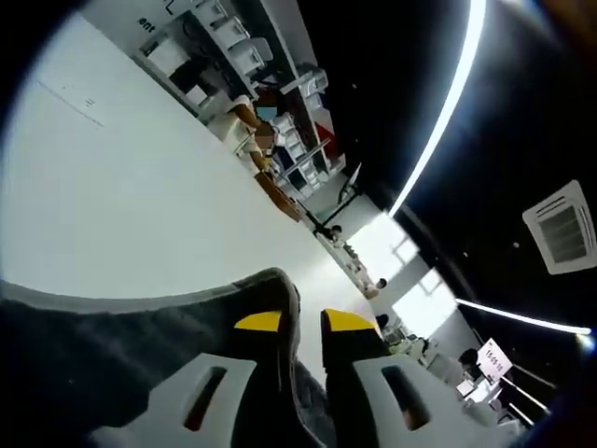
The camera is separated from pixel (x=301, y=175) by 3786 millimetres.
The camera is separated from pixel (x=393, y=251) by 4591 millimetres.
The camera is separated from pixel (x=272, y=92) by 1317 millimetres.
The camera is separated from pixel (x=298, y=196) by 4430 millimetres.
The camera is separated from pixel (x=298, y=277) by 383 millimetres.
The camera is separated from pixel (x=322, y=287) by 487 millimetres.
